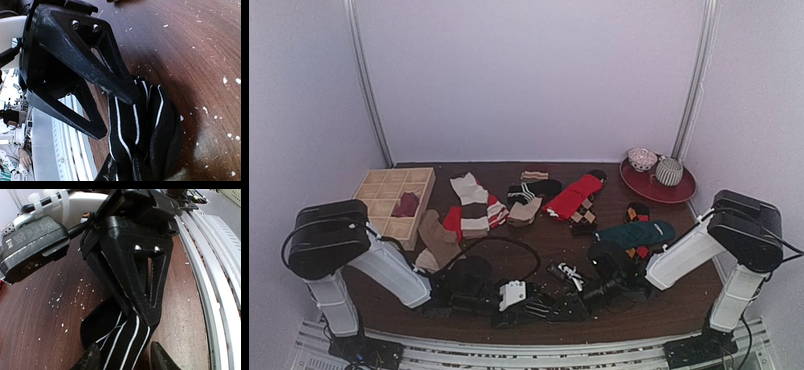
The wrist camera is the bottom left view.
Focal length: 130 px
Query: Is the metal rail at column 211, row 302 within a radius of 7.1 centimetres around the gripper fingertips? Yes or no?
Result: no
